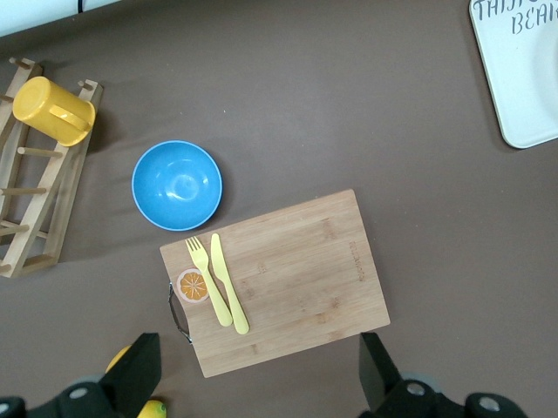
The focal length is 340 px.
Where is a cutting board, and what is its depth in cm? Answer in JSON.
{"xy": [301, 261], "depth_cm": 55.0}
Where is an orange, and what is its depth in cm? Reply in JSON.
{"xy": [193, 289], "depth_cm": 54.9}
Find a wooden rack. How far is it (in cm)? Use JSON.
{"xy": [58, 180], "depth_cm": 50.4}
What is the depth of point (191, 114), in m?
0.545
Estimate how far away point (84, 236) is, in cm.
56.0
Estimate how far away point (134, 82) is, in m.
0.540
